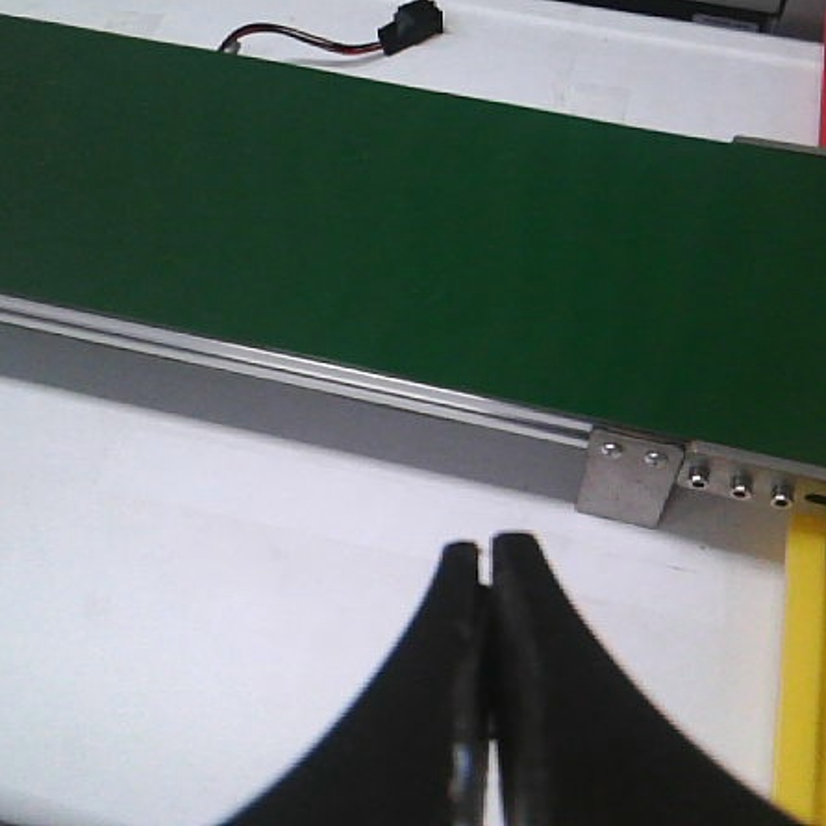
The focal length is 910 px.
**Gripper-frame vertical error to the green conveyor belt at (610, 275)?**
0.9 inches down

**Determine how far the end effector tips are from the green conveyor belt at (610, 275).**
~9.9 inches

